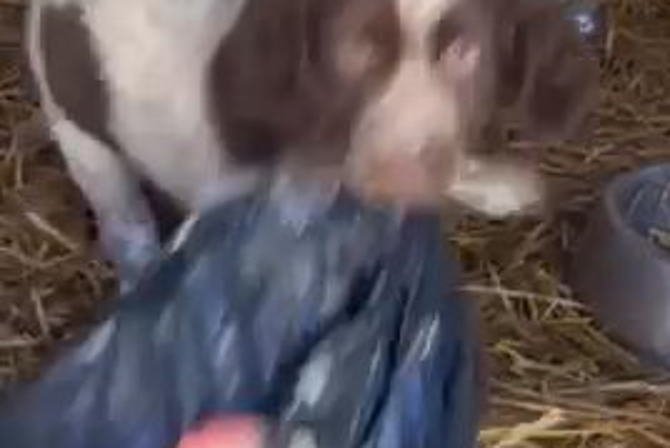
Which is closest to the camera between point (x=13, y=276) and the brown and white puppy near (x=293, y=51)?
The brown and white puppy near (x=293, y=51)
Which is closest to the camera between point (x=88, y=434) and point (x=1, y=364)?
Point (x=88, y=434)
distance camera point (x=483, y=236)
1.97 m
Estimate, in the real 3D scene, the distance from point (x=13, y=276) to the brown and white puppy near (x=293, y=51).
0.48 m
